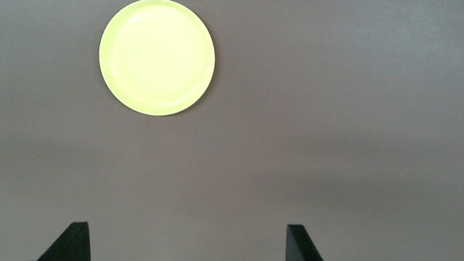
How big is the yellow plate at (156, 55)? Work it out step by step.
Real size ≈ 18.4 cm
Opposite edges: (115, 15), (198, 98)
Apparent size = √((198 - 115)² + (98 - 15)²) = 117 px
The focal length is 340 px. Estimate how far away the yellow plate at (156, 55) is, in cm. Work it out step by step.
Depth = focal length × real size / apparent size = 340 × 18.4 / 117 = 53.5 cm
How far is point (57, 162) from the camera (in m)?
0.59
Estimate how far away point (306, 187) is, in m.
0.58
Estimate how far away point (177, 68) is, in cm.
54.6
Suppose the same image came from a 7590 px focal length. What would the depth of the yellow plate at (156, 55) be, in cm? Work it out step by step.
Depth = focal length × real size / apparent size = 7590 × 18.4 / 117 = 1193.6 cm
